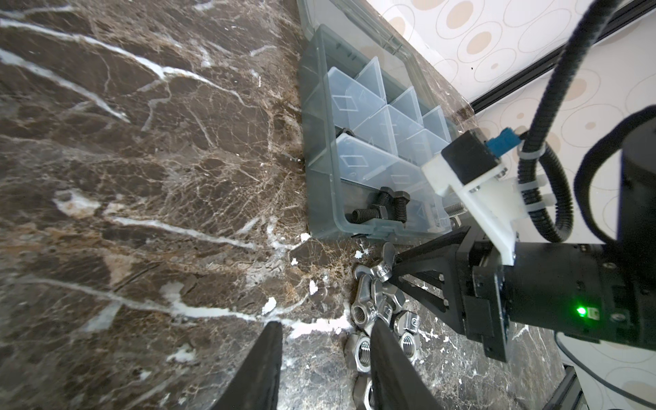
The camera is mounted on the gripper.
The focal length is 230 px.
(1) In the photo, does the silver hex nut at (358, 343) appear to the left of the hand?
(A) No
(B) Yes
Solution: (A)
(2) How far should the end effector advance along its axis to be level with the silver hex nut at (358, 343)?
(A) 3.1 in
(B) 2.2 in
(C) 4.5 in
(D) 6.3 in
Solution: (B)
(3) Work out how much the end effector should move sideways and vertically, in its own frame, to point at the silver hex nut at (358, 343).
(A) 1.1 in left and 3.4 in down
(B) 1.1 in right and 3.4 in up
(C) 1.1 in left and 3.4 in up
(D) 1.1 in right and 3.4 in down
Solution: (D)
